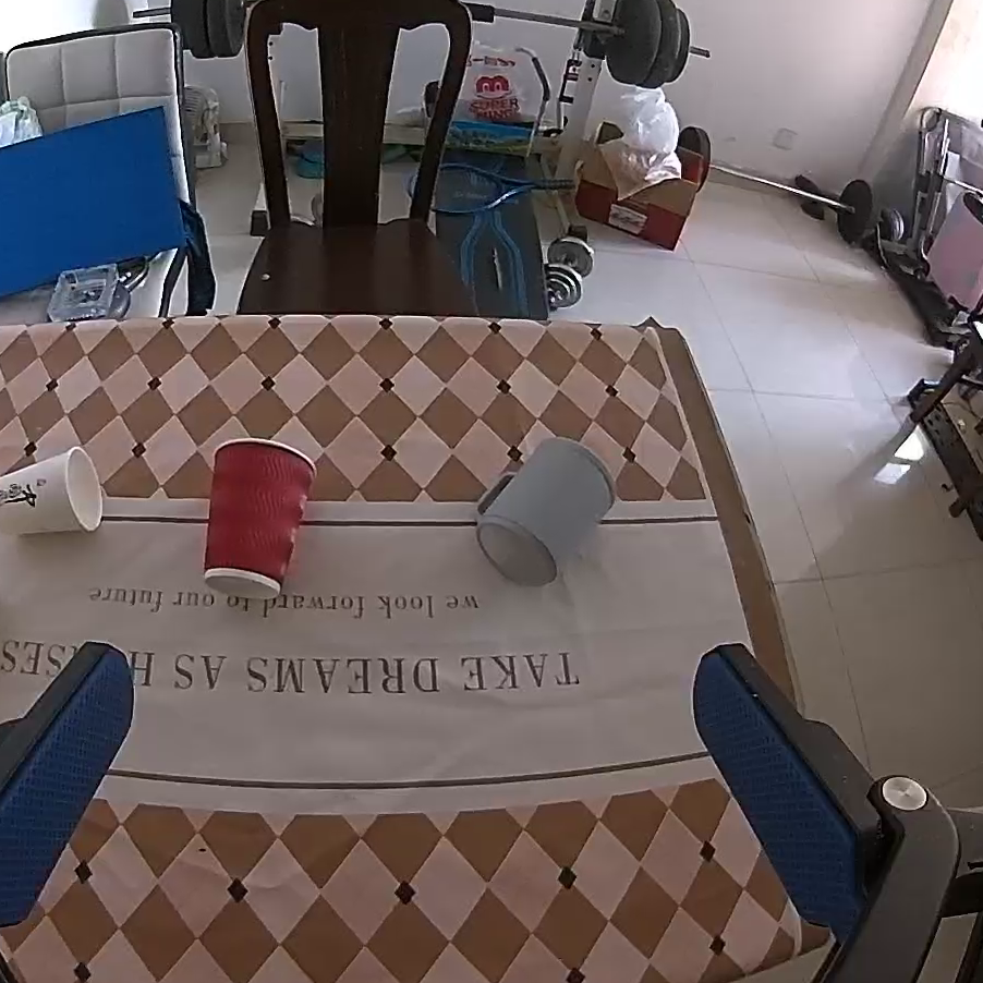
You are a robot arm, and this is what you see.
Tell me the width of the grey cup seen at <542, 509> in the real world. Reply in plain English. The estimated width of the grey cup seen at <542, 509> is 8.6 cm.
What does the grey cup seen at <542, 509> measure lengthwise? Reply in plain English. In the real world, the longest dimension of the grey cup seen at <542, 509> is about 12.4 cm.
10 cm: is the red ribbed cup seen at <264, 480> wider than that? Return a boolean. False
How long is the red ribbed cup seen at <264, 480> at its longest point? Reply in plain English. The longest visible dimension of the red ribbed cup seen at <264, 480> is 12.2 cm.
Camera-to-red ribbed cup seen at <264, 480> range? Reply in plain English. The image puts the red ribbed cup seen at <264, 480> at a depth of 51.7 cm.
